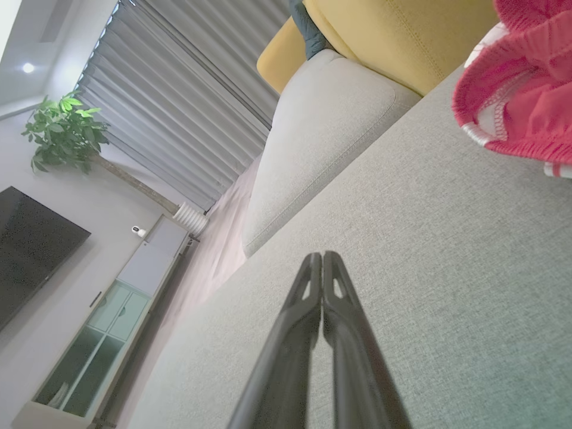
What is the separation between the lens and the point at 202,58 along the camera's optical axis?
11.622ft

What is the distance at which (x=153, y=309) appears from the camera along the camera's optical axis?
261.0cm

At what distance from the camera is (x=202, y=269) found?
251.0cm

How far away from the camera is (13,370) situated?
6.255 ft

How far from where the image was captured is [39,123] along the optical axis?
3166mm

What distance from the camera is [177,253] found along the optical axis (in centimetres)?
308.6

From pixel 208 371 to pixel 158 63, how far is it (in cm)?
397.5

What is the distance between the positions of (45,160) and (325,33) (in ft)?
9.890

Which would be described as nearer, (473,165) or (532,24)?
(532,24)

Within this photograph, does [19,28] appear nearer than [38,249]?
No

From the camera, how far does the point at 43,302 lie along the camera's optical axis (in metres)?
2.304

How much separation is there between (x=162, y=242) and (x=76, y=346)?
121.7cm

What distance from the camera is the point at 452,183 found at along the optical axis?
0.225 metres

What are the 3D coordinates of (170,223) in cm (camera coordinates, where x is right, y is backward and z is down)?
(-124.1, -333.6, 10.1)

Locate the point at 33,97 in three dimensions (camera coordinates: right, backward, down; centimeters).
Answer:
(-292.2, -370.5, -135.2)

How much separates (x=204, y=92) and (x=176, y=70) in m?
0.364

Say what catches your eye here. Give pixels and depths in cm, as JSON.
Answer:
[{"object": "potted plant", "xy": [63, 131], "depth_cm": 314.4}, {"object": "low cabinet", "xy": [111, 334], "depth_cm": 215.2}]
